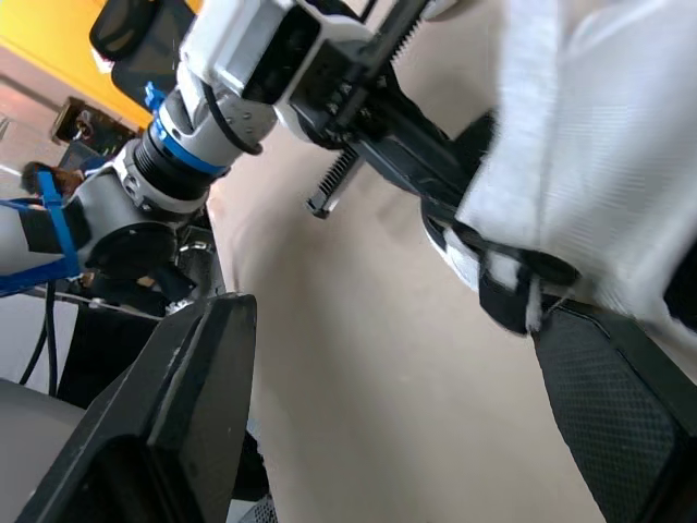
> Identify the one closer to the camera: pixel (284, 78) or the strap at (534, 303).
The strap at (534, 303).
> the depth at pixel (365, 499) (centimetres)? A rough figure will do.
Roughly 18 cm.
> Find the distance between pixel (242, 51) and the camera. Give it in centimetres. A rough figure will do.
Roughly 15 cm.
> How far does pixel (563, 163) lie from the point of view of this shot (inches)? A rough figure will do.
Roughly 3 in.
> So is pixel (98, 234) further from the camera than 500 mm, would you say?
No.
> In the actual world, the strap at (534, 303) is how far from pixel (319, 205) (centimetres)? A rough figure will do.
Roughly 16 cm.
